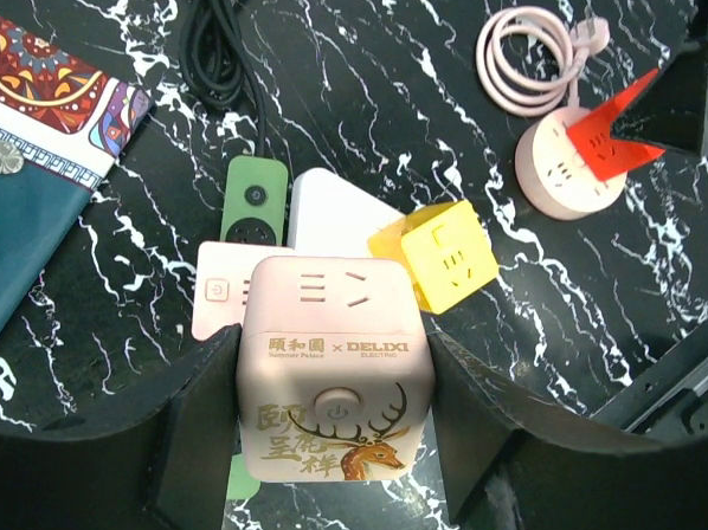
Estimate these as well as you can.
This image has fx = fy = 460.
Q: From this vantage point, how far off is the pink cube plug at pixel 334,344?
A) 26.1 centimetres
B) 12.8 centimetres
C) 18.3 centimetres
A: B
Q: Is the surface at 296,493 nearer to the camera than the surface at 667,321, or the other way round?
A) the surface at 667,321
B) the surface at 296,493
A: B
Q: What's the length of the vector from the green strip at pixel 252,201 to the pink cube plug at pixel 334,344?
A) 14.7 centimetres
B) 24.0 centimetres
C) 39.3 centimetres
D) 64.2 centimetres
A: B
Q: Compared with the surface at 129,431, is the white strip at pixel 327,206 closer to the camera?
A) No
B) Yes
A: A
